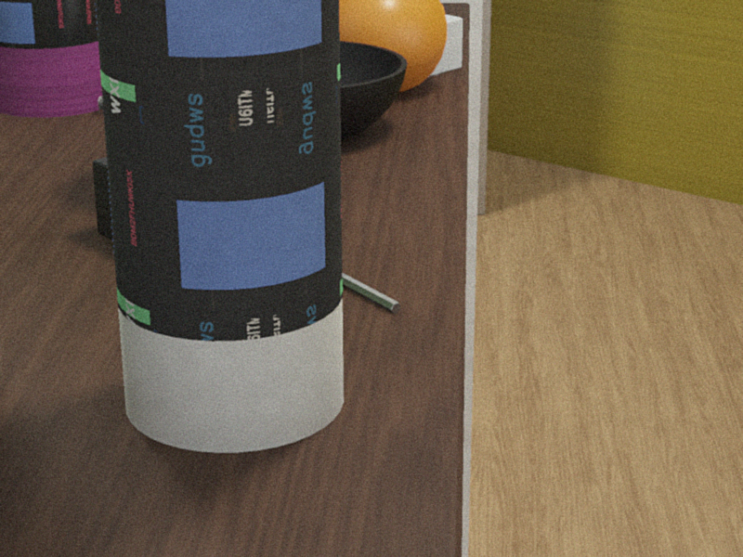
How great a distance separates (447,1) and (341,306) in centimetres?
71.0

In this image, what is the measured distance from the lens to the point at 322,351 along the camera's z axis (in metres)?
0.482

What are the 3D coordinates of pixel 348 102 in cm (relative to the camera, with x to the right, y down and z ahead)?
(-1.2, -9.1, 75.5)

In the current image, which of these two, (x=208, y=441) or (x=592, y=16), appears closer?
(x=208, y=441)

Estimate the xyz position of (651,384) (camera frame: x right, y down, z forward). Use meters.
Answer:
(0.491, 0.187, 2.563)

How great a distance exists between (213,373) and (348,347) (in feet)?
0.313

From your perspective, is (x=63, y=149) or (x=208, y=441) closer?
(x=208, y=441)

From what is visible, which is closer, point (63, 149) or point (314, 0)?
point (314, 0)

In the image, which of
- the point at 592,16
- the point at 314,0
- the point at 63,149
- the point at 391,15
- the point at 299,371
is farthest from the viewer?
the point at 592,16

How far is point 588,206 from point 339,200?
299.9 centimetres

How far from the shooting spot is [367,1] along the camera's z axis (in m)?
0.844

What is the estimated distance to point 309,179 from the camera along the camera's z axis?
45.5 cm

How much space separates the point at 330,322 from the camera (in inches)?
19.00

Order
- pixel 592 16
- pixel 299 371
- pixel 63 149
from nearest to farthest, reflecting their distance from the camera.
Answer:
pixel 299 371
pixel 63 149
pixel 592 16

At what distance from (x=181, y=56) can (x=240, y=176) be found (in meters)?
0.040

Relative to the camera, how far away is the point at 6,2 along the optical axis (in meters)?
0.819

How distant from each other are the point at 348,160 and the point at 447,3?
40.5 cm

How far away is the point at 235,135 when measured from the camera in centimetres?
43.7

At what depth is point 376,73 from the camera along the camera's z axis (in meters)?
0.828

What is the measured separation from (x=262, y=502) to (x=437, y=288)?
0.180 m

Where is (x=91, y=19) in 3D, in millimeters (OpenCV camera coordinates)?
(-160, -148, 835)

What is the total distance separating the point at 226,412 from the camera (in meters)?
0.471

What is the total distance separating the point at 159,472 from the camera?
0.465 metres
